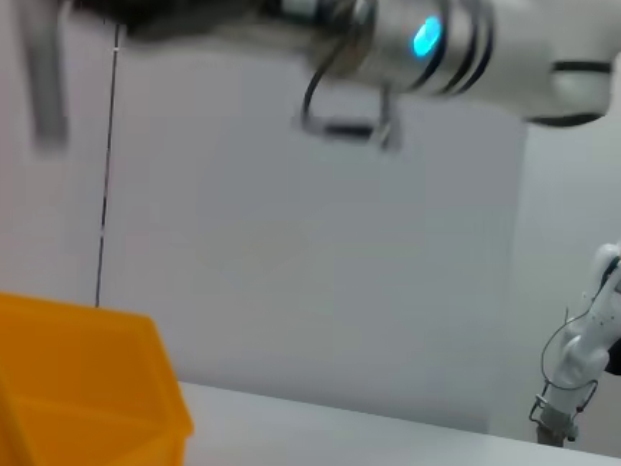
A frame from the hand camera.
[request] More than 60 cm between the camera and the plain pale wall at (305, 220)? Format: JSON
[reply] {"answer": true}
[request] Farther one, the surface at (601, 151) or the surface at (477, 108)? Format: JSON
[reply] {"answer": "surface at (601, 151)"}
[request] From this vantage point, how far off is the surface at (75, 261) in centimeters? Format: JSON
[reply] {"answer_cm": 87.1}
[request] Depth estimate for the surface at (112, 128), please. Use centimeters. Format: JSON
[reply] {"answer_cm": 87.2}
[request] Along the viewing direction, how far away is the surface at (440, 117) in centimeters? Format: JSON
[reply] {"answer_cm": 80.7}
